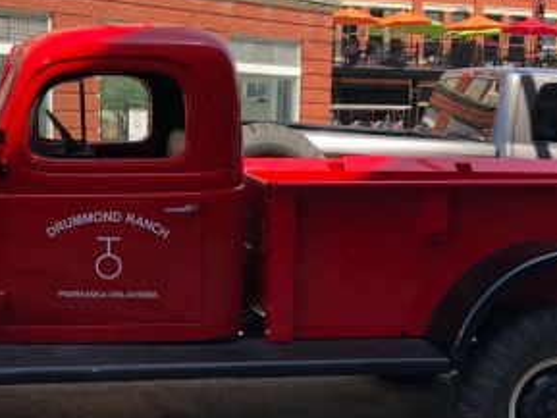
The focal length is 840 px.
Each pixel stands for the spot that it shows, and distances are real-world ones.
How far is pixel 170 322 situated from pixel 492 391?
5.06 feet

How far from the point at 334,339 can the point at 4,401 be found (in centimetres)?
226

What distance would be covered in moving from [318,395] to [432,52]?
34.1m

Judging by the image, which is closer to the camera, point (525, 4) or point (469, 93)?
point (469, 93)

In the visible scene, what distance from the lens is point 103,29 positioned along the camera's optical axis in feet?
12.9

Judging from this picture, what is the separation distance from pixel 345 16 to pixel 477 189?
23.4 meters

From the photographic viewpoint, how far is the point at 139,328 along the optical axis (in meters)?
3.93

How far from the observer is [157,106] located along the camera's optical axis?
4.25m

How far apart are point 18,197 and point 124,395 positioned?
200 centimetres

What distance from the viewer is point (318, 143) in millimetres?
7363

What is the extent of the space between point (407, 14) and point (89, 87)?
2741 centimetres

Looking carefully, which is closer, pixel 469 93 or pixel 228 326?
pixel 228 326

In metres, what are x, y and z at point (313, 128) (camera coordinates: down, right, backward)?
(-0.72, 0.30, -7.53)

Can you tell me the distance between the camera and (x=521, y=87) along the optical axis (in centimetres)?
717

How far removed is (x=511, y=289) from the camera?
4.21 m

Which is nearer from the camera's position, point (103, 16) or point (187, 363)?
point (187, 363)

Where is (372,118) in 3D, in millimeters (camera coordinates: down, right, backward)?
(-3747, 3866, -35083)

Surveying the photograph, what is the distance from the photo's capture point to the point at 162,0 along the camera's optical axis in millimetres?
18842

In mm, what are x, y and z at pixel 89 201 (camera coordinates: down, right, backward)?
(-35, -864, -3798)

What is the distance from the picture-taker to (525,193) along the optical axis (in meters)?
4.19

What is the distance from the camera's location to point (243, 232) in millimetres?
4038

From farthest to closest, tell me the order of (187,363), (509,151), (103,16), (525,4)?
(525,4)
(103,16)
(509,151)
(187,363)

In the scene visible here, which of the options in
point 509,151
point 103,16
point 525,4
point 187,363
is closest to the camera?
point 187,363
